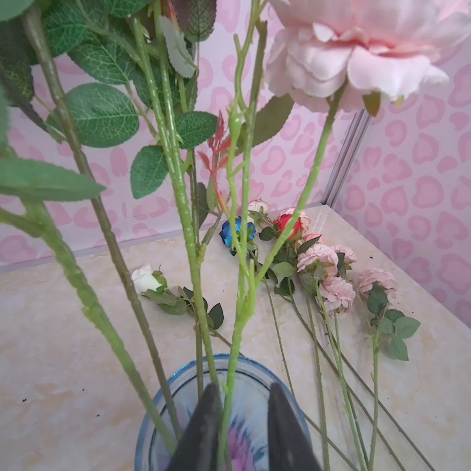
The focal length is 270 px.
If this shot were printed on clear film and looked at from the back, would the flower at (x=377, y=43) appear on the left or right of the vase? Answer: Left
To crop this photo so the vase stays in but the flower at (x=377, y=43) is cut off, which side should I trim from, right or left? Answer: Right
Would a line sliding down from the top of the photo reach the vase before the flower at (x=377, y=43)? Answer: No
